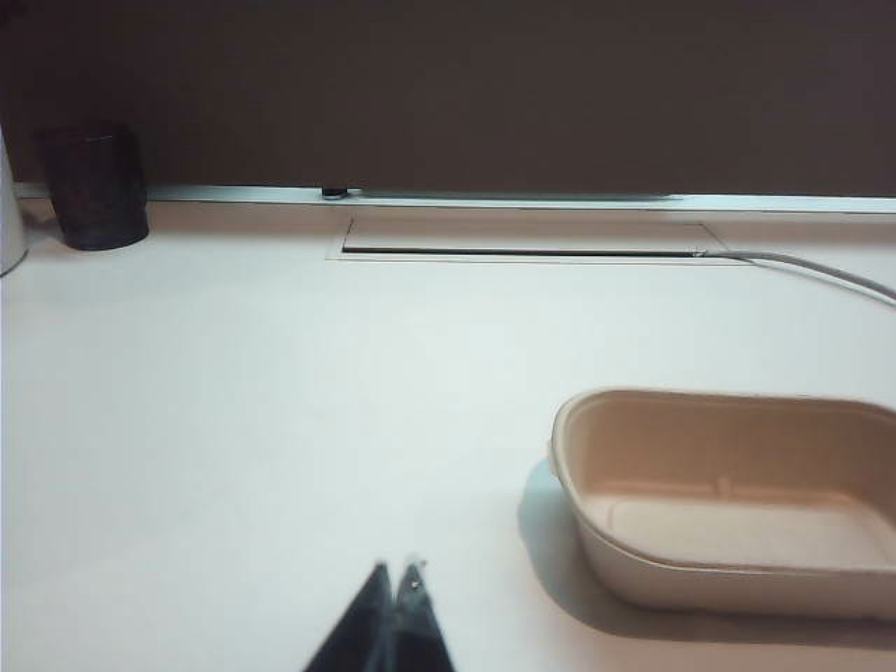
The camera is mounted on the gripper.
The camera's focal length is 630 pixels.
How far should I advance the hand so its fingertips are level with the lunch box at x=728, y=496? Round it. 18 centimetres.
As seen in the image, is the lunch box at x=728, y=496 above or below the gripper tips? Above.
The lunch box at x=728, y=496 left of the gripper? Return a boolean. False
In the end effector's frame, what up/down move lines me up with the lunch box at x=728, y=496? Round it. Down 15 centimetres.
